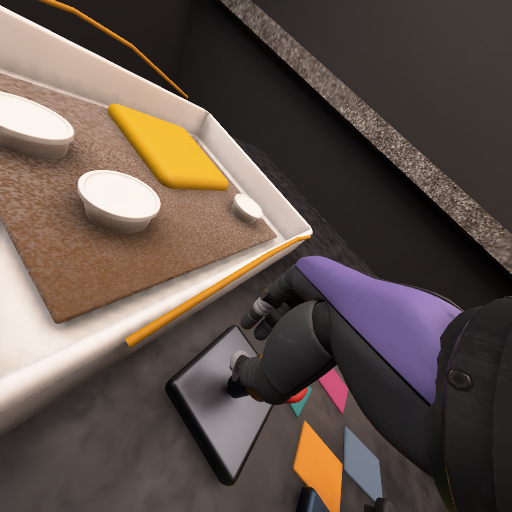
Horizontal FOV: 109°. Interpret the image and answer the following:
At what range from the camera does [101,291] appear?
0.683ft

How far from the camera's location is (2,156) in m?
0.23

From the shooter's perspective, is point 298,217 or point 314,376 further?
point 298,217

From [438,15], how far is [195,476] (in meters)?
1.76

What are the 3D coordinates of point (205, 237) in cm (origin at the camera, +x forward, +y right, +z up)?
(36.3, -10.1, 3.7)

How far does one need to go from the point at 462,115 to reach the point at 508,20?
12.88 inches

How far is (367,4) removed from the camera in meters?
0.96

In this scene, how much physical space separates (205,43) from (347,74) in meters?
1.24

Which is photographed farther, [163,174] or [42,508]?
[163,174]

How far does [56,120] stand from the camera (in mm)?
270

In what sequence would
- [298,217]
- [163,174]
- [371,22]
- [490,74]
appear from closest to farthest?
[163,174] < [298,217] < [490,74] < [371,22]

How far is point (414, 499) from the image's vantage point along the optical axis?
32.1 centimetres

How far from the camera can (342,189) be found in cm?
123.8

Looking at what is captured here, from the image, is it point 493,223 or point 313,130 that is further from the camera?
point 313,130

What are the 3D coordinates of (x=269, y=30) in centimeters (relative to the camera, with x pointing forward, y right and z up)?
(113.1, 8.4, 140.7)

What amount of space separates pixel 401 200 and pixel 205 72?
6.124 feet

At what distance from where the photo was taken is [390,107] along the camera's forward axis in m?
1.01

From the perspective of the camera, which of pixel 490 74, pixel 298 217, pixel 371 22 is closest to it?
pixel 298 217

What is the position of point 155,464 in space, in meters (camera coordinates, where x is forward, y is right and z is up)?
(0.174, -0.097, -0.200)

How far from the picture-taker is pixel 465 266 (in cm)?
101.5

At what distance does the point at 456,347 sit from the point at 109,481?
0.27 metres

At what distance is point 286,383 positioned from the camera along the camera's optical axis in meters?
0.08

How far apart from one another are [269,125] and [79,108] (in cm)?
131.9
